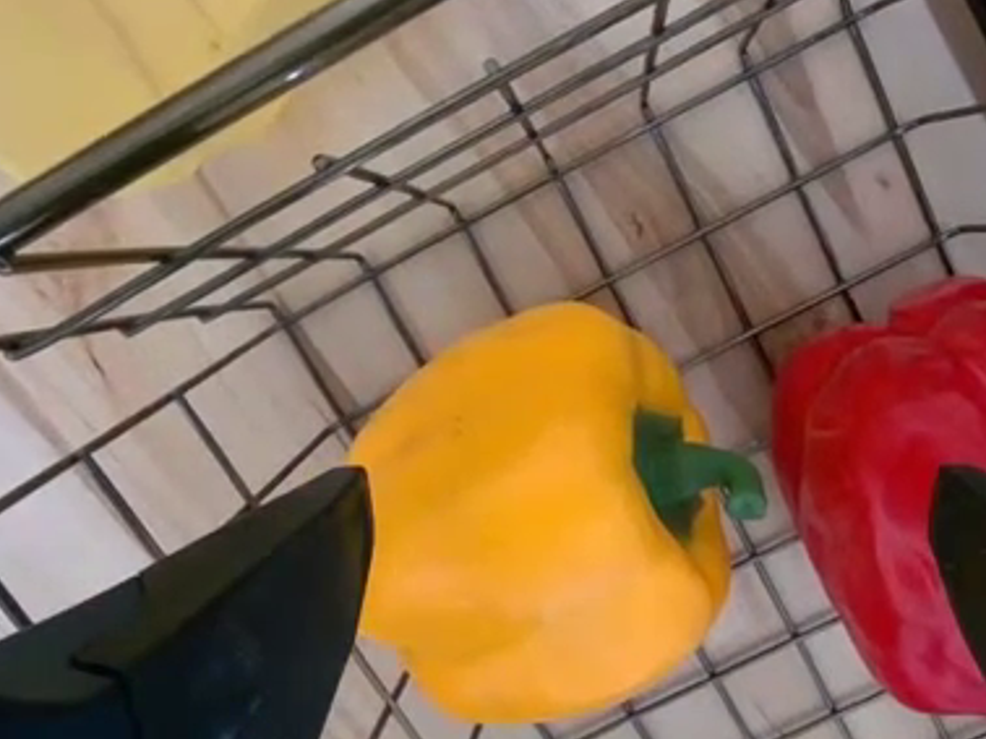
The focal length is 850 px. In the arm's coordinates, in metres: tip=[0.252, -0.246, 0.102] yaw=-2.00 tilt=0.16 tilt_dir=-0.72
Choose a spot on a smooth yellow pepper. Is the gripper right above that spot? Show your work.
Smooth yellow pepper: pixel (522, 502)
Spot straight below the gripper: (630, 434)
Gap right in the image ≈ -0.018 m
Gap up in the image ≈ -0.009 m
Image right, in the arm's axes = (cos(yaw), sin(yaw)) = (cos(-2.00), sin(-2.00)) = (-0.416, -0.909)
Image up, in the arm's axes = (-sin(yaw), cos(yaw)) = (0.909, -0.416)
Move = gap right × image right + gap up × image up = -0.018 × (-0.416, -0.909) + (-0.009) × (0.909, -0.416) = (-0.001, 0.020) m
New position = tip + move = (0.252, -0.246) + (-0.001, 0.020) = (0.251, -0.226) m
Distance to move = √((-0.001)² + 0.020²) = 0.02002 m
Lined up (within 0.02 m)? 0.02002 ≥ 0.02, so no
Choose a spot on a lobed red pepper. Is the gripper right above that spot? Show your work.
Lobed red pepper: pixel (971, 385)
Spot straight below the gripper: (630, 434)
Gap right in the image ≈ 0.063 m
Gap up in the image ≈ 0.007 m
Image right, in the arm's axes = (cos(yaw), sin(yaw)) = (cos(-2.00), sin(-2.00)) = (-0.416, -0.909)
Image up, in the arm's axes = (-sin(yaw), cos(yaw)) = (0.909, -0.416)
Move = gap right × image right + gap up × image up = 0.063 × (-0.416, -0.909) + 0.007 × (0.909, -0.416) = (-0.020, -0.060) m
New position = tip + move = (0.252, -0.246) + (-0.020, -0.060) = (0.232, -0.306) m
Distance to move = √((-0.020)² + (-0.060)²) = 0.063 m
Lined up (within 0.02 m)? 0.063 ≥ 0.02, so no
